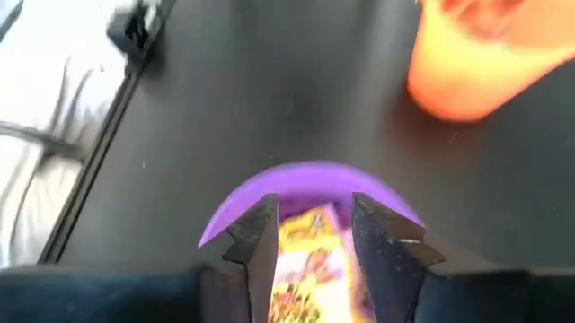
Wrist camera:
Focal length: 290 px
Prompt: To wedge a folded napkin into the gap between the purple cup at (308, 183) and the orange cup at (517, 26), which side of the orange cup at (517, 26) should it go against, from the camera's view: right or left?
Response: Left

Prompt: In pixel coordinates, is x of the purple cup at (308, 183) minus x of the orange cup at (517, 26) positive or negative?
Response: Negative

Prompt: If a sensor reports each object's distance from the lens in meters, which reading would be higher, the orange cup at (517, 26) or the purple cup at (308, 183)?
Response: The orange cup

